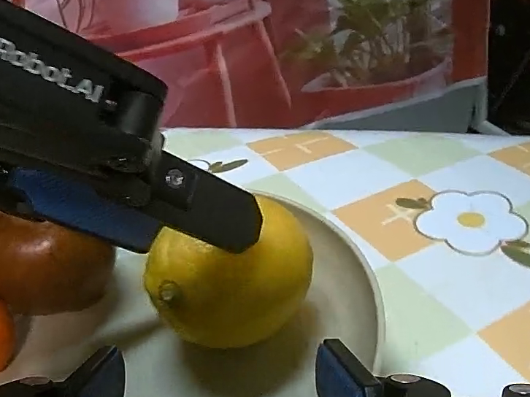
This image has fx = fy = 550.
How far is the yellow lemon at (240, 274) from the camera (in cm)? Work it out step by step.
Actual size ≈ 5.4 cm
Edge pixels: (154, 304), (311, 251)
Size in pixels = √((311 − 154)² + (304 − 251)²) = 166 px
Depth = focal length × actual size / size in pixels = 550 × 5.4 / 166 = 17.9 cm
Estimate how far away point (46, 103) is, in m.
0.09
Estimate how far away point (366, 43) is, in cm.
97.1
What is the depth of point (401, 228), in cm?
25.3
